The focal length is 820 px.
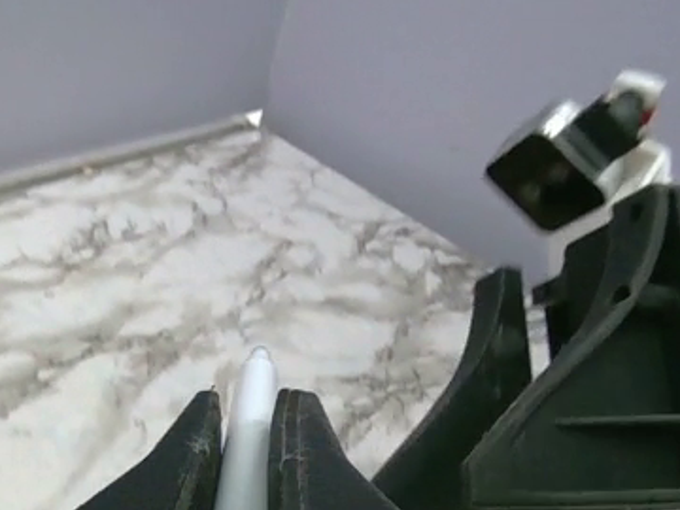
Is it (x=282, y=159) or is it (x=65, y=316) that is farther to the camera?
(x=282, y=159)

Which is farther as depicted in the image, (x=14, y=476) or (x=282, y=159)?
(x=282, y=159)

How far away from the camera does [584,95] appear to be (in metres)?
0.825

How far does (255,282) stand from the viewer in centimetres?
73.1

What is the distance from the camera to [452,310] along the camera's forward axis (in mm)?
790

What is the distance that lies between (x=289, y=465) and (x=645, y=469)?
16.8 cm

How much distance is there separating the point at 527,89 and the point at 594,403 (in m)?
0.660

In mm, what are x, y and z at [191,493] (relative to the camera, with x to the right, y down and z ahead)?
(-18, 29, 96)

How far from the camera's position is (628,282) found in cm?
25.5

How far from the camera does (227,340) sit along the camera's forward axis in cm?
65.1

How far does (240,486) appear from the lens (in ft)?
0.387

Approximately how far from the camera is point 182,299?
2.233ft

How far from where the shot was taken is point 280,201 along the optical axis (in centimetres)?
86.9

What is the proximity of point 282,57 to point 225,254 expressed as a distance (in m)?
0.366

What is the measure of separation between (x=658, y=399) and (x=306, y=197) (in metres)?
0.668

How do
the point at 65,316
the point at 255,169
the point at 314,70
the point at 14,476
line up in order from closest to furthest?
the point at 14,476, the point at 65,316, the point at 255,169, the point at 314,70

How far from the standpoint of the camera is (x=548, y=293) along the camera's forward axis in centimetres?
33.0

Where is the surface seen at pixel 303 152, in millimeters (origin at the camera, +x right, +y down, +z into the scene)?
(-49, -130, 1055)

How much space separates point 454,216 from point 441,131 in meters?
0.095

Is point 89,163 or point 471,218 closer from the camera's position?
point 89,163

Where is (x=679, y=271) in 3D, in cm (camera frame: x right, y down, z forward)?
(10.5, 0.5, 26.1)

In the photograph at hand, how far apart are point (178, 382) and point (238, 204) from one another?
0.934 ft

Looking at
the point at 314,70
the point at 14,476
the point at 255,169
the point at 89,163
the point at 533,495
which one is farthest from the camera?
the point at 314,70
